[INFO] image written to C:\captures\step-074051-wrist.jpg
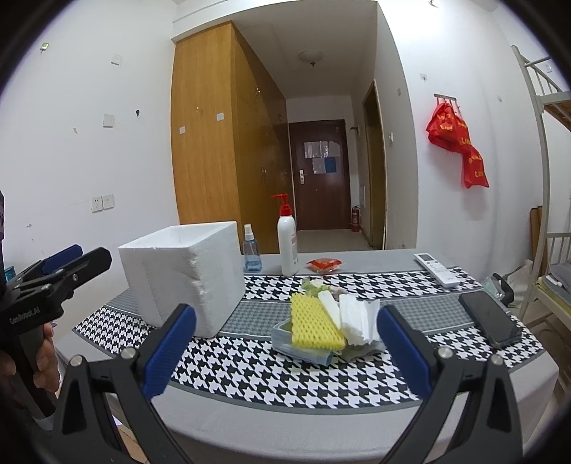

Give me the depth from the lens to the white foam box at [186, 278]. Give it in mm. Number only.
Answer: 291
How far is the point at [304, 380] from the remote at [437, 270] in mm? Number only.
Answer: 401
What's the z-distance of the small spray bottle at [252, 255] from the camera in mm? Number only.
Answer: 576
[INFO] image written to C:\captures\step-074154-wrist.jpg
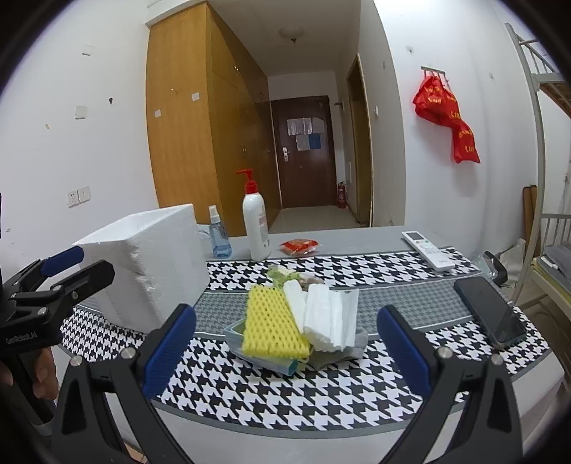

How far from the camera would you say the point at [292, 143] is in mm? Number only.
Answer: 3573
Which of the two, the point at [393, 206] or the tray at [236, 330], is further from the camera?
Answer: point at [393, 206]
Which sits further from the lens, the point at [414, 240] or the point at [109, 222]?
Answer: point at [109, 222]
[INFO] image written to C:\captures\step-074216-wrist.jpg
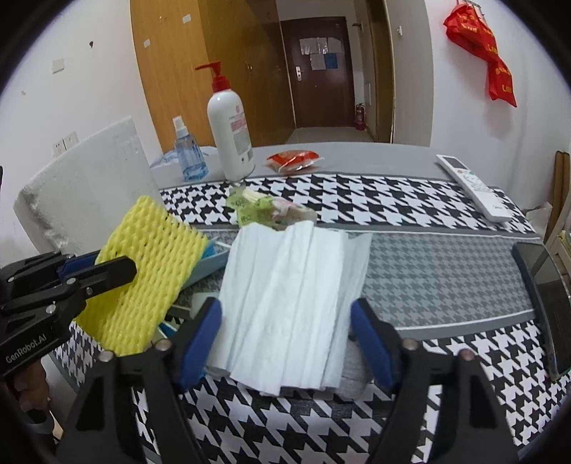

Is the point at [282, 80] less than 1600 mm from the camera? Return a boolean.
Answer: False
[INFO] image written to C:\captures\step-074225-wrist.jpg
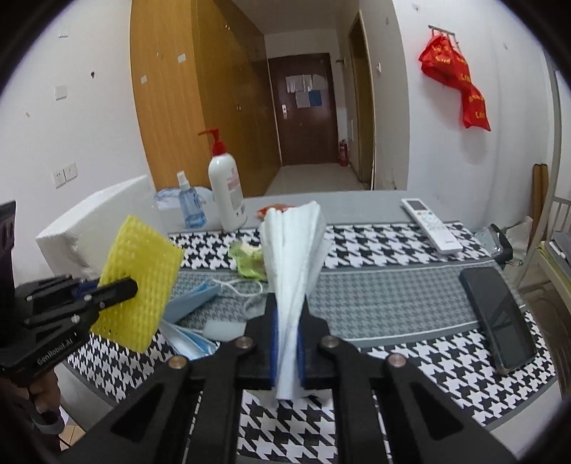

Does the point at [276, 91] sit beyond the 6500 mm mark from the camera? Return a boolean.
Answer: False
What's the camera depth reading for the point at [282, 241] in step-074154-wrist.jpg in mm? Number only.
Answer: 575
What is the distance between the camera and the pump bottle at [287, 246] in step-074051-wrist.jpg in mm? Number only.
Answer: 516
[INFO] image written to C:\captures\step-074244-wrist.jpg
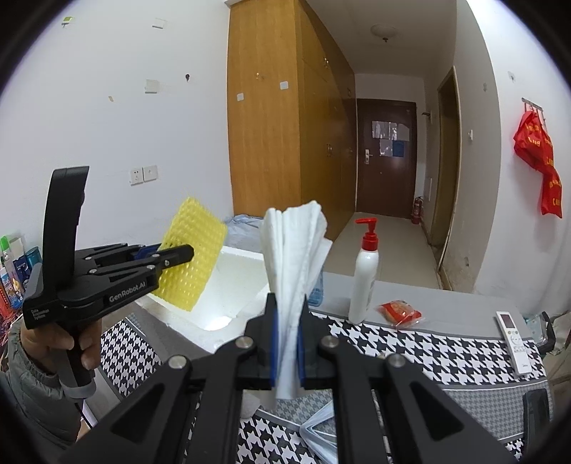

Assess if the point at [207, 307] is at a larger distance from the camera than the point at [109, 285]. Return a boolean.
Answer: True
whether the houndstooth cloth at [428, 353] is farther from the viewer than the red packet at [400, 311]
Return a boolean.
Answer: False
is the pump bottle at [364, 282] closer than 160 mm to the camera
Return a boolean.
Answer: False
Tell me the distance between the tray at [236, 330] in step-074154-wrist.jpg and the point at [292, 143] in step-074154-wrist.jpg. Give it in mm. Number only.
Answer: 3822
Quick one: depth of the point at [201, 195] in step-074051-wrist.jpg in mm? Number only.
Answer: 1618
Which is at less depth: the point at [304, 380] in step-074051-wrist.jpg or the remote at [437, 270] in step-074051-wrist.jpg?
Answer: point at [304, 380] in step-074051-wrist.jpg
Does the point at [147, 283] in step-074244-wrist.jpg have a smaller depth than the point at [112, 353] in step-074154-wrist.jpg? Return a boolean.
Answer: True
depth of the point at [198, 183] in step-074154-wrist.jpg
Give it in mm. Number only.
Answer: 1480
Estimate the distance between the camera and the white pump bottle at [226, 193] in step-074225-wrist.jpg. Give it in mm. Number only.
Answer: 376
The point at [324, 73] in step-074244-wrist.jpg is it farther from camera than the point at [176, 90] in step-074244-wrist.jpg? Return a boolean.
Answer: True
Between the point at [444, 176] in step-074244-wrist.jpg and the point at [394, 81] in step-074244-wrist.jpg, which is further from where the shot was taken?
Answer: point at [394, 81] in step-074244-wrist.jpg
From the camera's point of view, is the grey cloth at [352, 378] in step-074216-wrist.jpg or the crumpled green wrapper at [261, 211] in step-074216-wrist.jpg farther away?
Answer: crumpled green wrapper
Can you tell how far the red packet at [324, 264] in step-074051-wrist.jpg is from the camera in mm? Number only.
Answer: 533
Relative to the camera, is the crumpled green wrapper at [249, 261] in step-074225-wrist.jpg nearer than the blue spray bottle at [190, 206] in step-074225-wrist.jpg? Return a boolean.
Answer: True
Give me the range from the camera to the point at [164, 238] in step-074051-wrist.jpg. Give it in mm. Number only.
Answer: 427
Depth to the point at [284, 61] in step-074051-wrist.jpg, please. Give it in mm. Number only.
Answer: 2046
